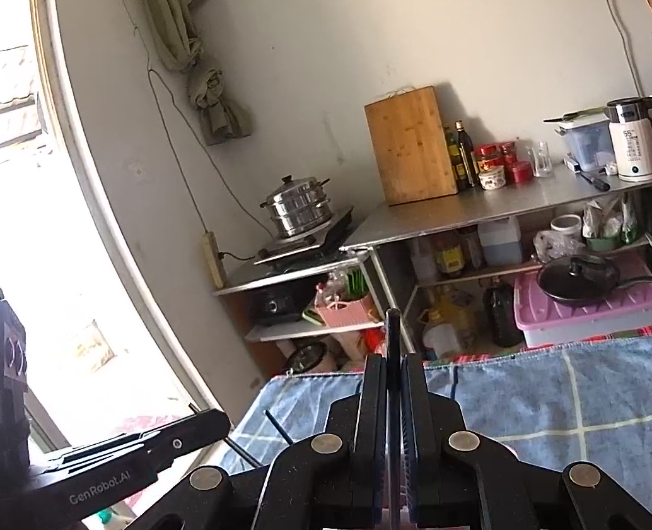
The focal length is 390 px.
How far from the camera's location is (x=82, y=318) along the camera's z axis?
351.4cm

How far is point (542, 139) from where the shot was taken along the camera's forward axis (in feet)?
4.228

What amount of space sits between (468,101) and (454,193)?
0.381 metres

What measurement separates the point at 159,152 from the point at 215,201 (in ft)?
1.173

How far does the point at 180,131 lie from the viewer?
1.582 metres

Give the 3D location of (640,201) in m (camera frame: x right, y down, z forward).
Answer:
(1.185, -0.252, 1.108)

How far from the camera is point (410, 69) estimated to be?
140.4cm

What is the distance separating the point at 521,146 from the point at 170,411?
95.12 inches

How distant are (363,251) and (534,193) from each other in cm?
60.5

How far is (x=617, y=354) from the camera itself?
409mm

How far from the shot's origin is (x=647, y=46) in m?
0.925

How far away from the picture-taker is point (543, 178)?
1.208 metres

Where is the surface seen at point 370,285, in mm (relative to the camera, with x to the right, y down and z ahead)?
(154, 71, 1342)

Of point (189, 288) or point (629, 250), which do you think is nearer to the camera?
point (629, 250)

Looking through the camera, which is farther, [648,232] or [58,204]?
[58,204]

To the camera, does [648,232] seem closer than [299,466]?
No

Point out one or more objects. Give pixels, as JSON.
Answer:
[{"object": "dark chopstick", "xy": [391, 342]}]

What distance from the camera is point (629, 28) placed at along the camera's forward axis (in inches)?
36.62
